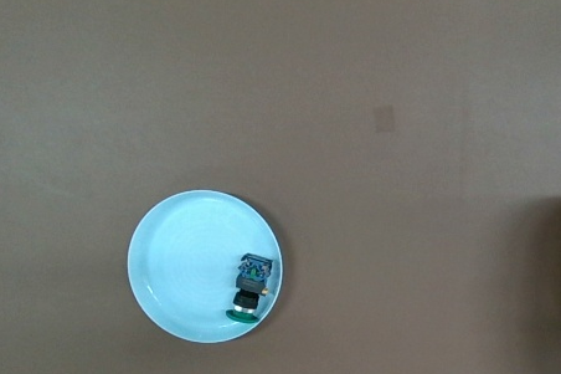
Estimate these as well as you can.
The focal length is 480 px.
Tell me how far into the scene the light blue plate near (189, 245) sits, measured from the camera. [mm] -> The camera is 588 mm from the light blue plate near (189, 245).
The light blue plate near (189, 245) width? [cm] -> I'd put it at 19 cm.
